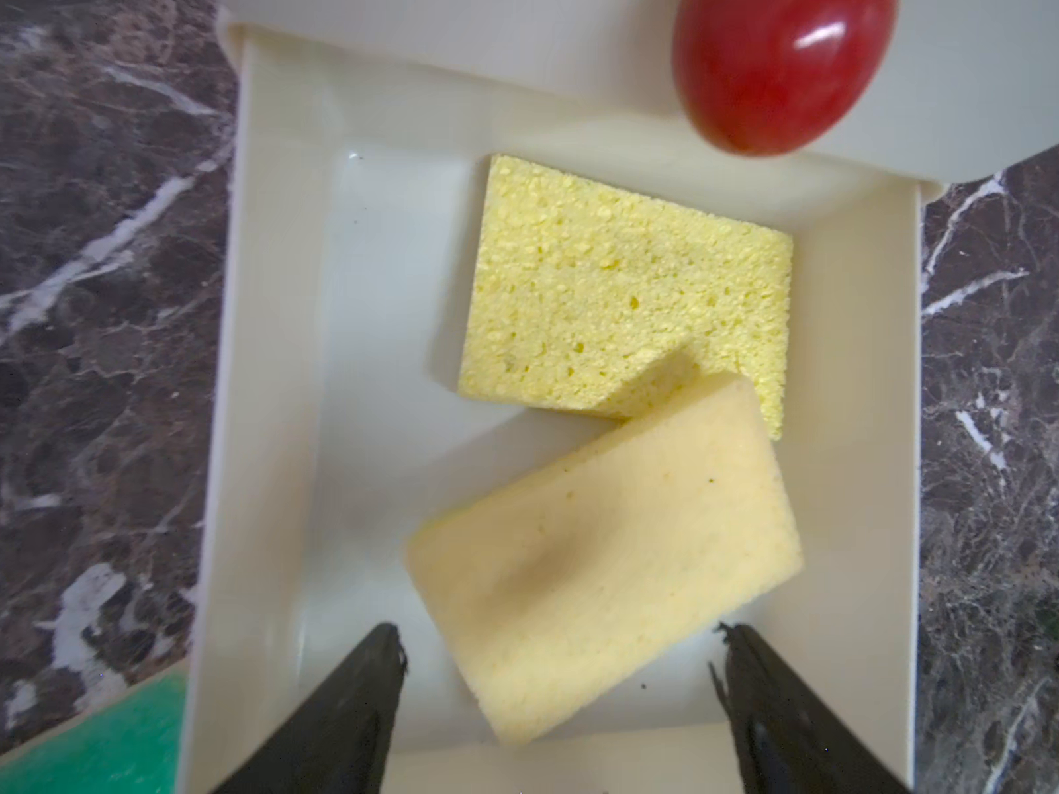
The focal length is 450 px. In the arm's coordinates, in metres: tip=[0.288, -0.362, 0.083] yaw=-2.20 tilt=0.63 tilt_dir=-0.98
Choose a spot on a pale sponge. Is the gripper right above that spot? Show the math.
Pale sponge: at (601, 544)
Going straight down, the gripper lands at: (534, 600)
Error right in the picture ~ 0.019 m
Error up in the picture ~ 0.014 m
Picture right, in the arm's axes = (cos(yaw), sin(yaw)) = (cos(-2.20), sin(-2.20)) = (-0.589, -0.808)
Picture up, in the arm's axes = (-sin(yaw), cos(yaw)) = (0.808, -0.589)
Move = error right * picture right + error up * picture up = 0.019 * (-0.589, -0.808) + 0.014 * (0.808, -0.589) = (0.000, -0.024) m
Goal = tip + move = (0.288, -0.362) + (0.000, -0.024) = (0.288, -0.386) m
Distance to move = sqrt(0.000**2 + (-0.024)**2) = 0.024 m
Lined up (within 0.02 m)? 0.024 >= 0.02, so no
